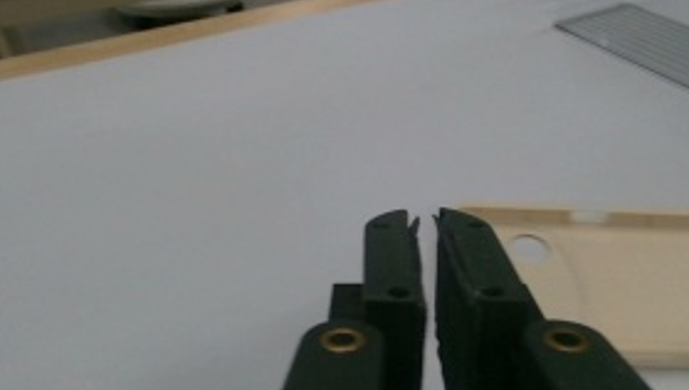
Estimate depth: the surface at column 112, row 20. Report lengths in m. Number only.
1.801
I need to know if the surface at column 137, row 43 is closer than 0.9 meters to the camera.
yes
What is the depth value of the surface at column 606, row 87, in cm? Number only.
35.4
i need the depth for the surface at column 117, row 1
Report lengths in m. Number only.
1.372
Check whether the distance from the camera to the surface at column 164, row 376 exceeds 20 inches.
no
